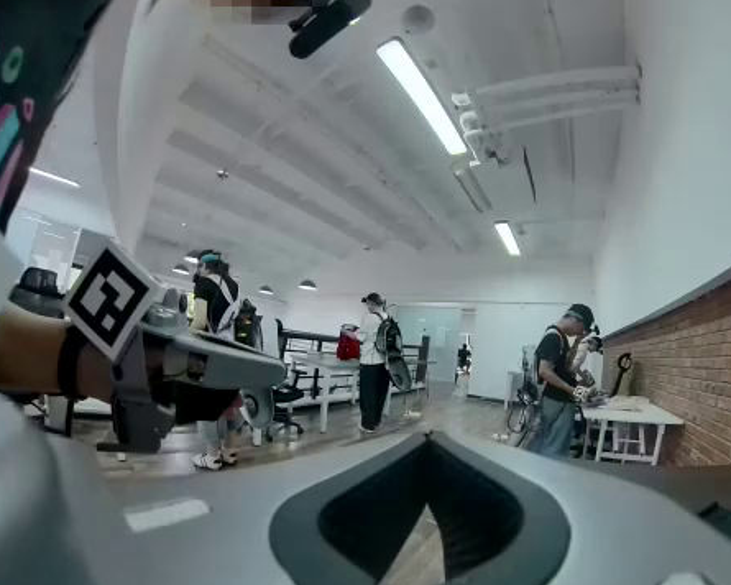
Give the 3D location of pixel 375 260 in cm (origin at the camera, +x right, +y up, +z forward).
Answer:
(21.4, 73.9, 573.6)

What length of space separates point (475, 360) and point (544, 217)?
2.888 m

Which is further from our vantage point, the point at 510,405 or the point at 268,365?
the point at 510,405

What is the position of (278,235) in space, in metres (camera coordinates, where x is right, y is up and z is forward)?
(-1.912, 1.229, 5.458)

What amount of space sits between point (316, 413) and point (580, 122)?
168.42 inches

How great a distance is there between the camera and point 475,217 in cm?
386.9

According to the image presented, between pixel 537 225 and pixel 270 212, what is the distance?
15.556 feet

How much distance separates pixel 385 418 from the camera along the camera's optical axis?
309.5 centimetres

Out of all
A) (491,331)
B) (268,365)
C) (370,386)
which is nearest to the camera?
(268,365)

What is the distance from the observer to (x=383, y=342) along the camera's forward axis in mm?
2656

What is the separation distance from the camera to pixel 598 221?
2441 mm

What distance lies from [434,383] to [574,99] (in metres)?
4.796

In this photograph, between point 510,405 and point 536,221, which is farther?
point 510,405

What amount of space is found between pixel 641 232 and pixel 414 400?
3.978 meters

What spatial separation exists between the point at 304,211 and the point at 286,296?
225.5 cm

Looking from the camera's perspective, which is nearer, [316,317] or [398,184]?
[398,184]

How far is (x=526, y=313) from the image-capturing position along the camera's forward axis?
3850mm

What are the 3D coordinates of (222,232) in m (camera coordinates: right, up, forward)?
(-3.194, 1.331, 5.372)

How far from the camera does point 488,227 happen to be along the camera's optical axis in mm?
4035

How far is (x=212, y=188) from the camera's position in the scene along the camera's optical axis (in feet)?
13.295

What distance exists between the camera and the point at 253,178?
3.685m

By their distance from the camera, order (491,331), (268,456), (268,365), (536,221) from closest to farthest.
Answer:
(268,365), (268,456), (536,221), (491,331)

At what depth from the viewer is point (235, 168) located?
11.587 feet
